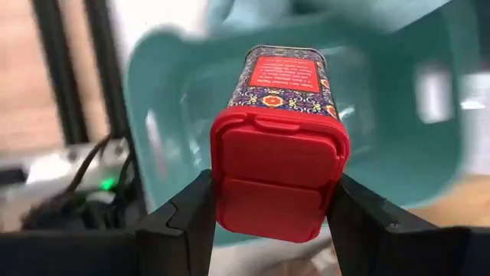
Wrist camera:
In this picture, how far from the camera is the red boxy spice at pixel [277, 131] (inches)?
About 3.0 inches
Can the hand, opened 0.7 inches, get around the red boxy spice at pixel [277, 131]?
Nope
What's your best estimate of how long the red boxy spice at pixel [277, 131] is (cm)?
About 9.1 centimetres
